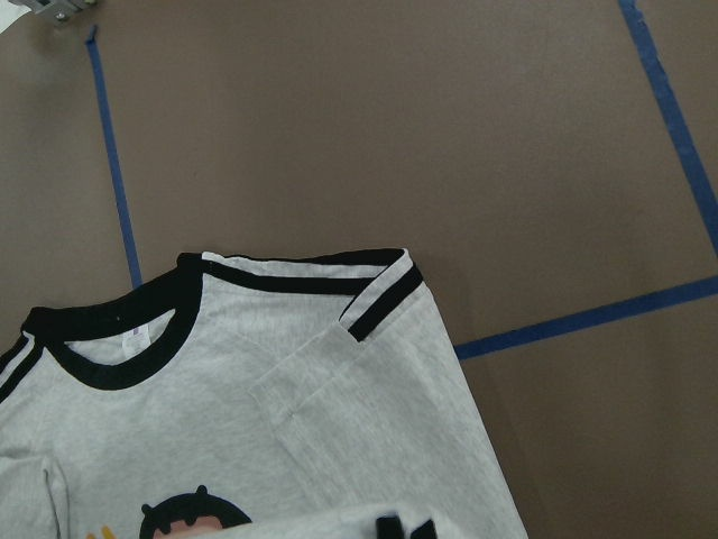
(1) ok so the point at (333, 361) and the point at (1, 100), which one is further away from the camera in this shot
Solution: point at (1, 100)
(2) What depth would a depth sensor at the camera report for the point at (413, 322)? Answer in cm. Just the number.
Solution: 33.1
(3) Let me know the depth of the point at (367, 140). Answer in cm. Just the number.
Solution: 36.7
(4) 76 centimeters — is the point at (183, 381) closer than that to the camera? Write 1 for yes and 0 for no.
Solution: 1
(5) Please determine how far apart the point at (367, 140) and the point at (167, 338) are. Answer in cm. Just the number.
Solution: 21.6
